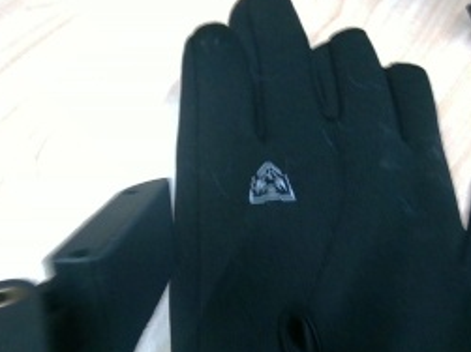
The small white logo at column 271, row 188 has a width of 1.4 centimeters.
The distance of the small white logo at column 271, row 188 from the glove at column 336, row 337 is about 6.1 centimeters.
